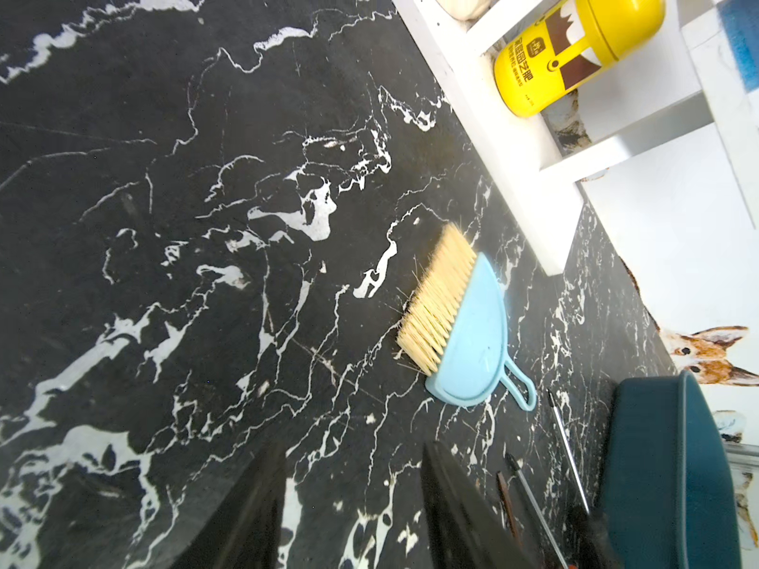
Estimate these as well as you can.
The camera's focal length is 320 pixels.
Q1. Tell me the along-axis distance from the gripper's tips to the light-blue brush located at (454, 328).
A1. 12.6 cm more.

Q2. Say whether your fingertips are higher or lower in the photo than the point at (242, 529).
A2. The fingertips are higher in the photo.

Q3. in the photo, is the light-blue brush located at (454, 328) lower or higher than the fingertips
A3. The light-blue brush located at (454, 328) is higher in the photo.

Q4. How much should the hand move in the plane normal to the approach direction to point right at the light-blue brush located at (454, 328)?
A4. Move 6.9 cm right and 4.5 cm down.

